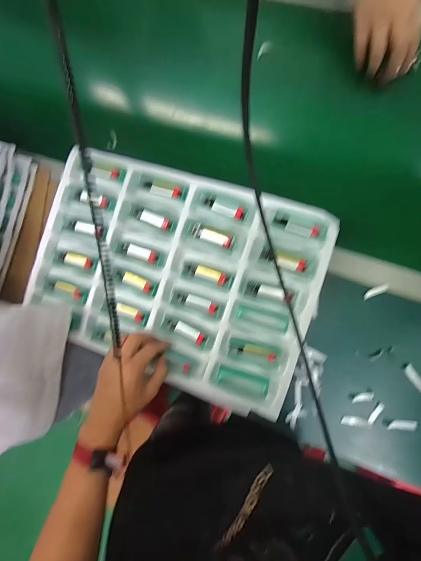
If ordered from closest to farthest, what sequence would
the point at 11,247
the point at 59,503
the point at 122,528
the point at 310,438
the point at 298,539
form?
the point at 298,539 → the point at 59,503 → the point at 122,528 → the point at 310,438 → the point at 11,247

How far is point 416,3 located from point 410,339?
0.524 meters

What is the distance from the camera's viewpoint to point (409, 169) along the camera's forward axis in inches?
21.45

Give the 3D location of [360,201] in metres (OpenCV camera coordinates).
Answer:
(0.325, -0.171, 0.615)

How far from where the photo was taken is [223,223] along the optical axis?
444 mm

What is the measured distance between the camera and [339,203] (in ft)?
2.114

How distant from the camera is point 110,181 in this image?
1.557ft

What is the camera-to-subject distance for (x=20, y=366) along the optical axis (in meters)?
0.404

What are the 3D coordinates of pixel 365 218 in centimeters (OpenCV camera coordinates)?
(33.4, -13.4, 60.9)

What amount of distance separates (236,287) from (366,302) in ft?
0.757

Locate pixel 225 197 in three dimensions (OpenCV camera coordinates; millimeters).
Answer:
(24, -130, 440)

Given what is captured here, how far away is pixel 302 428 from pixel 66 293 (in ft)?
1.542

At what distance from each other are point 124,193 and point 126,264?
0.385ft

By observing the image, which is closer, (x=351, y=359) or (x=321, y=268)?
(x=321, y=268)

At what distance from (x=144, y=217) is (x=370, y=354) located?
44.5cm

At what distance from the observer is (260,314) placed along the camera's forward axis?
1.396 feet

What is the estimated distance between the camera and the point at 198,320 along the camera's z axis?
446mm

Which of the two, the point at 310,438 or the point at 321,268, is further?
the point at 310,438

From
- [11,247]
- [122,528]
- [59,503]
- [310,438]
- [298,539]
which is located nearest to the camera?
[298,539]

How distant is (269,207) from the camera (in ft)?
1.406

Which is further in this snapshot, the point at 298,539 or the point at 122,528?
the point at 122,528

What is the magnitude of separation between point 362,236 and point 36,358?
65.6 cm

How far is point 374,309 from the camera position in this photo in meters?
0.477
